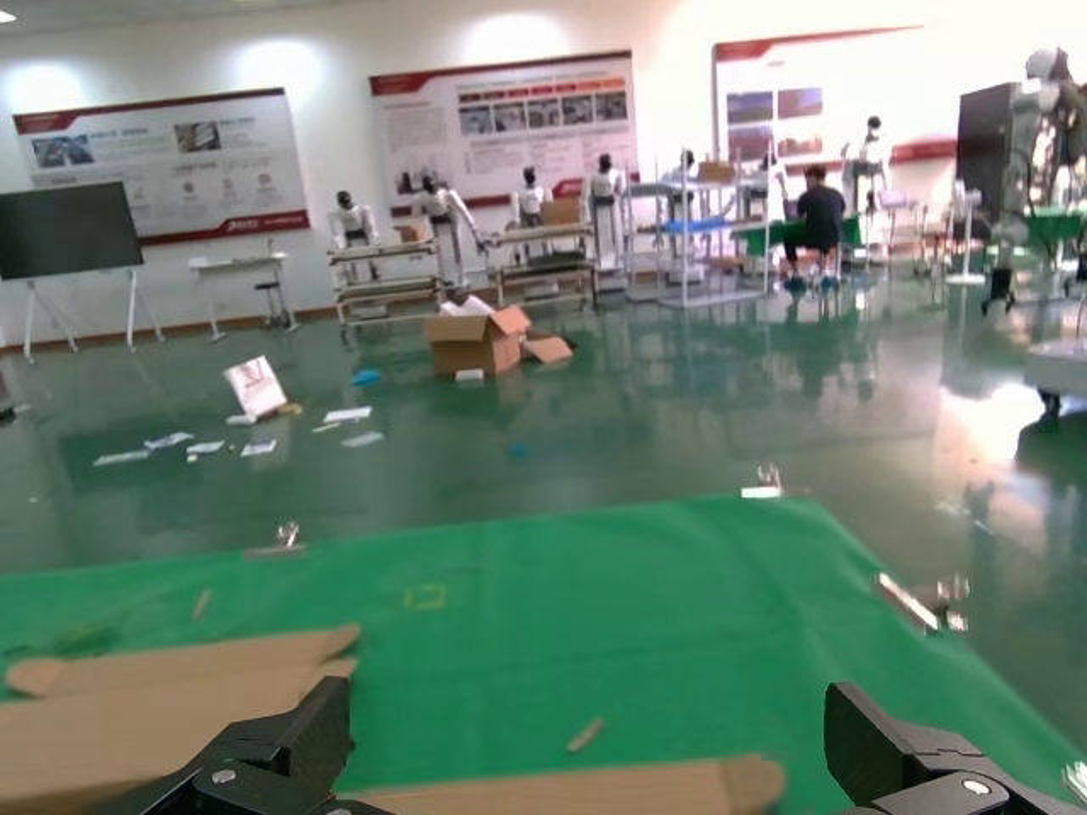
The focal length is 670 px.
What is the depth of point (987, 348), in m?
4.202
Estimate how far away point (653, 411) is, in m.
3.746
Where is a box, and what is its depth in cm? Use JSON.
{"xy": [466, 343], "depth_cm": 443.7}
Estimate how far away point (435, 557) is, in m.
0.738
